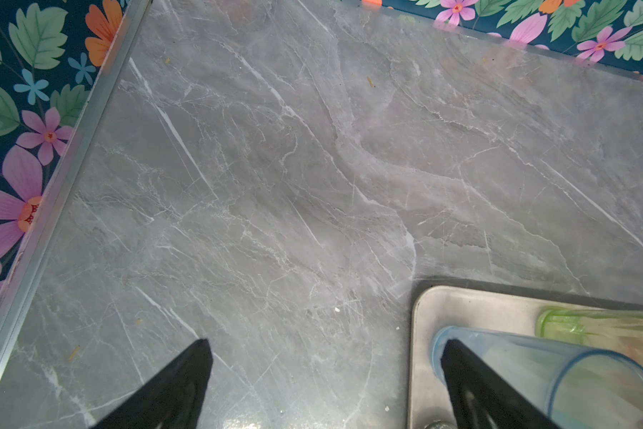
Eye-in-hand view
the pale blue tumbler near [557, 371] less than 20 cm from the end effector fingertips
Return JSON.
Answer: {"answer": true}
